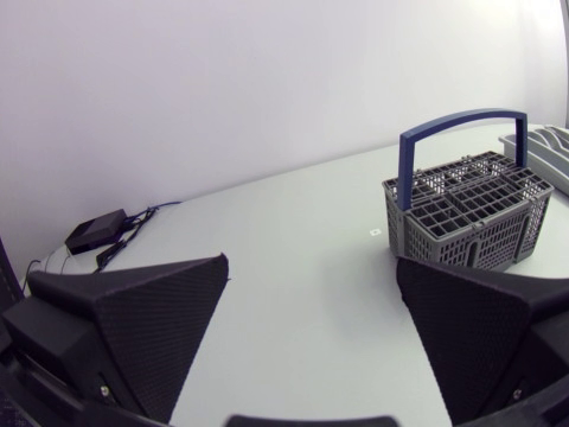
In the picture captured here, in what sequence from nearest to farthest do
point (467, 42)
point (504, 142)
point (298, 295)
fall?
point (298, 295) < point (504, 142) < point (467, 42)

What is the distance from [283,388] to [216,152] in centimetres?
64.0

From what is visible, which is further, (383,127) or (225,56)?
(383,127)

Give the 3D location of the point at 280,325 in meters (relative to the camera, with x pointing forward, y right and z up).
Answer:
(0.346, -0.008, -0.153)

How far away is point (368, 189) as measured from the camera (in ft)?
1.91

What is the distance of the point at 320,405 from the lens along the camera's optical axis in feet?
0.77

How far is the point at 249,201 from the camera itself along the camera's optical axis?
2.268 feet

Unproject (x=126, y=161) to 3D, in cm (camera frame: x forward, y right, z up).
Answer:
(72.7, -50.0, 15.0)

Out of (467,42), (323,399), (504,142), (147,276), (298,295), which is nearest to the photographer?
(147,276)

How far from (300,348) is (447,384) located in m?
0.28

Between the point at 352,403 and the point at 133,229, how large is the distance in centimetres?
74.4

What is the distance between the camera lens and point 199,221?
2.197ft

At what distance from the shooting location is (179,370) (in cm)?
6.9

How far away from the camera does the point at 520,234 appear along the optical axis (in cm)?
24.8

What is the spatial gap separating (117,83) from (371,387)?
2.903ft

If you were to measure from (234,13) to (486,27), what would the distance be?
85.4 centimetres

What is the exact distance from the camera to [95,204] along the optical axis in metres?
0.78

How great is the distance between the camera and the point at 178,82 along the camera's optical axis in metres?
0.63

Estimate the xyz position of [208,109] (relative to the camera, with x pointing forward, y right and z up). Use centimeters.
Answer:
(68.1, -21.6, 28.0)

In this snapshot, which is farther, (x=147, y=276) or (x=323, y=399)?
(x=323, y=399)

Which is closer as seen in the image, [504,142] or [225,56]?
[504,142]

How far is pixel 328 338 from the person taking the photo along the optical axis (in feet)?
1.01

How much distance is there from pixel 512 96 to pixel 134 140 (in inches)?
54.12
